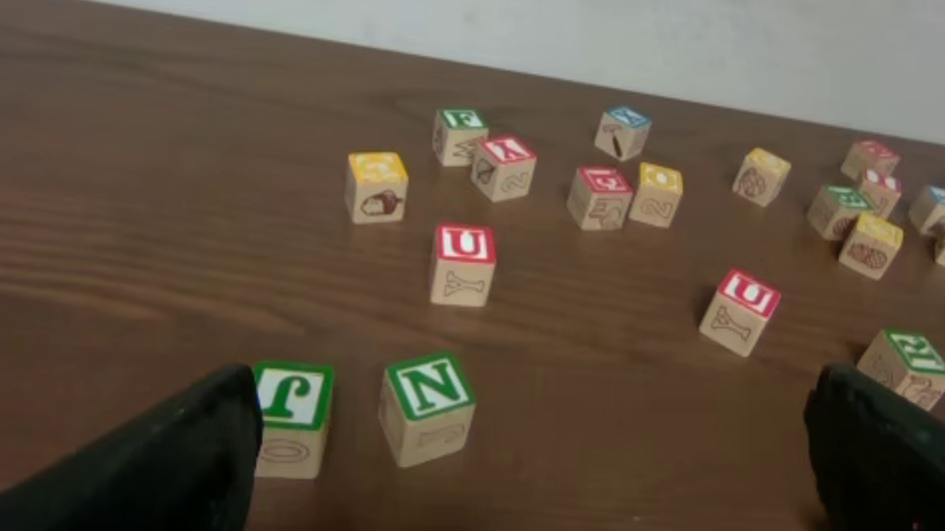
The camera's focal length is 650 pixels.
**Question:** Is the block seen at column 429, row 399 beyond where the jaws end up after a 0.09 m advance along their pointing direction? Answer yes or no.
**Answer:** yes

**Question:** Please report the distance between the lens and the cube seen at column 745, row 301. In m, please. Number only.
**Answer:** 0.351

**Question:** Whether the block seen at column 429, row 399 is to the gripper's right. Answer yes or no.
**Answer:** no

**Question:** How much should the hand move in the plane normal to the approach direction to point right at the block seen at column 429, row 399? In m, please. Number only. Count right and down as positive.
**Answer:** -0.038, 0.120

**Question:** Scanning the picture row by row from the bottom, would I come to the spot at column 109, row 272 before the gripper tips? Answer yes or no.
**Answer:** no

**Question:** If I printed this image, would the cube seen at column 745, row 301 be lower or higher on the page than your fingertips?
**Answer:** higher

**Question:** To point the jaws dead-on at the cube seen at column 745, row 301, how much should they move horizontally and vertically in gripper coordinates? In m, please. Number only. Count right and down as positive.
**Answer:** 0.117, 0.145

